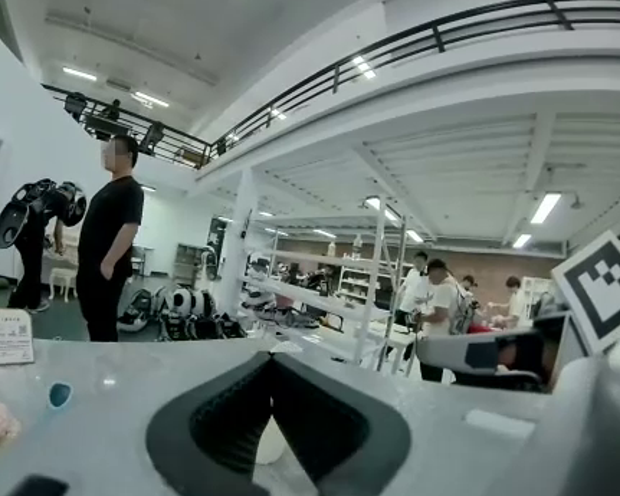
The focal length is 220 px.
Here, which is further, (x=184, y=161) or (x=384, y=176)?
(x=184, y=161)

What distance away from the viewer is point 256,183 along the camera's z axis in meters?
3.167

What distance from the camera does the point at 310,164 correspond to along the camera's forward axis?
3.311 metres

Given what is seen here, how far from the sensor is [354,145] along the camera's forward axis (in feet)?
7.854

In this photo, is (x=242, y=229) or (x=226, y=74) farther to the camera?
(x=226, y=74)

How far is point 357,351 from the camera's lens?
5.408 ft

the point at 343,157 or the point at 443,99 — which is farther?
the point at 343,157

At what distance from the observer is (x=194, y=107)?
6.165 m

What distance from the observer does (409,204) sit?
403.7 centimetres

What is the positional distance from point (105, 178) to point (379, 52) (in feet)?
13.435

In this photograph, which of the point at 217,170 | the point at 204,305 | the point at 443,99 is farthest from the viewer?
the point at 217,170

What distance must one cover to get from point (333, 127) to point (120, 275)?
226.3 cm

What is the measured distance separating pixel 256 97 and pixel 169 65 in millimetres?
2926

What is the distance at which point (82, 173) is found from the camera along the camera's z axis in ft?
6.346

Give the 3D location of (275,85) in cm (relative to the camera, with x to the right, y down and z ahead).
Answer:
(-66.7, -373.9, 423.3)

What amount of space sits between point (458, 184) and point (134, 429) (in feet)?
13.369

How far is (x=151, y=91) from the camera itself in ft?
16.482

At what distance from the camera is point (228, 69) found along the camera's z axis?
15.262 ft

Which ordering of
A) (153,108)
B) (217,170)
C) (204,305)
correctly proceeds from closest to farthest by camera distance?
1. (204,305)
2. (217,170)
3. (153,108)

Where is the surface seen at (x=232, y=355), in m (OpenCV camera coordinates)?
(-0.238, 0.349, 0.621)

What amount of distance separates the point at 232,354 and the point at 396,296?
5.900ft

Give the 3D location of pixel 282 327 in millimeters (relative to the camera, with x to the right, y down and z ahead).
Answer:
(-275, 846, 2223)

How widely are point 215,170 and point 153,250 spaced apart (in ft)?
9.222
